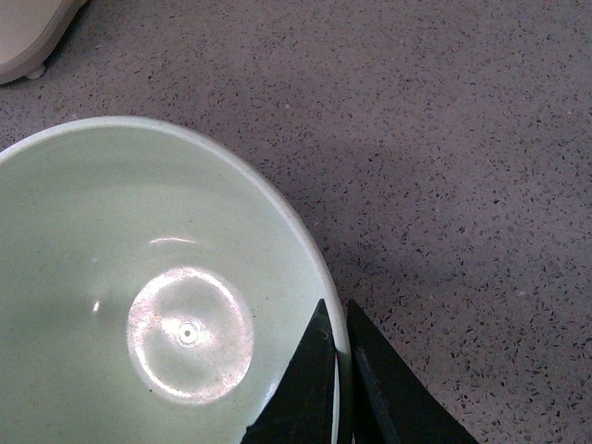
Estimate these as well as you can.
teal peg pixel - No teal peg in this image
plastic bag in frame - No
camera range gap the point at (366, 227) over the green bowl at (140, 306) - 39 mm
the point at (150, 33) observed depth - 248 mm
